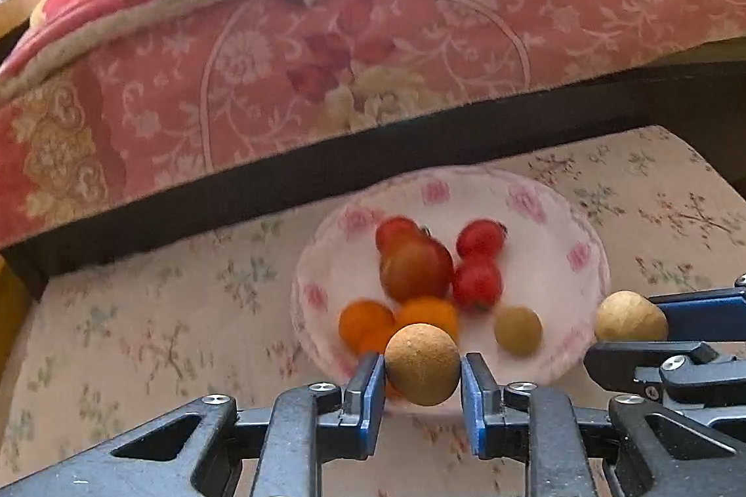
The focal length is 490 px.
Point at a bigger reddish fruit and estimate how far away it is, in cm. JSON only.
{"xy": [418, 266], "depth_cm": 27.1}
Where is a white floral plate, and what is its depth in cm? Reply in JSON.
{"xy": [553, 266], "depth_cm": 29.5}
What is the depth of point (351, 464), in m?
0.234
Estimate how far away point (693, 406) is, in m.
0.109
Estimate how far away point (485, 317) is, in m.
0.280
